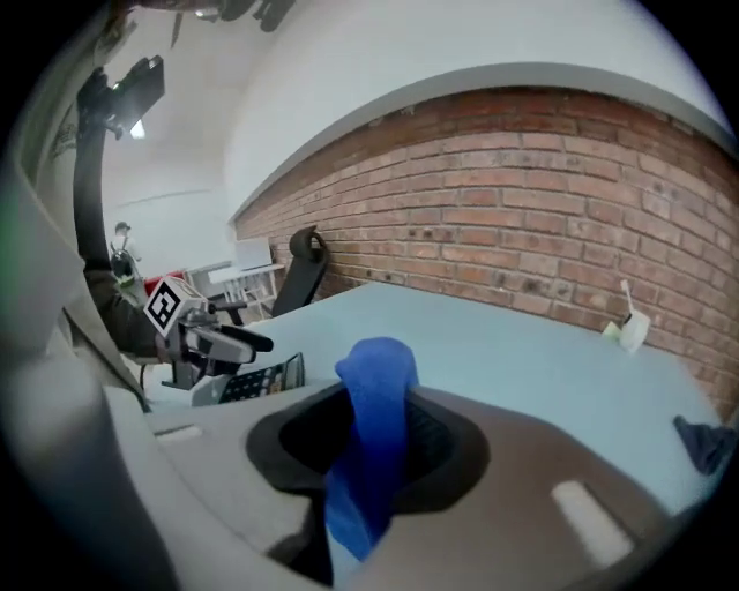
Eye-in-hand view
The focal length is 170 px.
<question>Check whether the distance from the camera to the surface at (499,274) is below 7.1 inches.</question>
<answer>No.</answer>
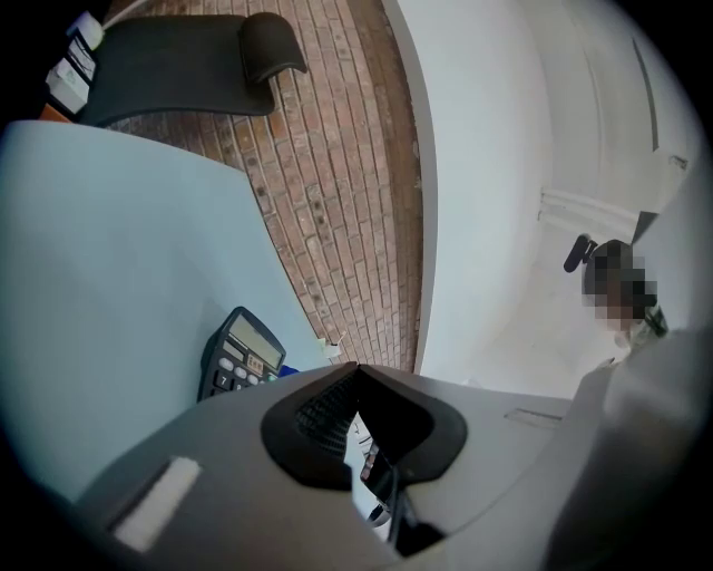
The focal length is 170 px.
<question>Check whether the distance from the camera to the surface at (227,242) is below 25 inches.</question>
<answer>Yes.</answer>
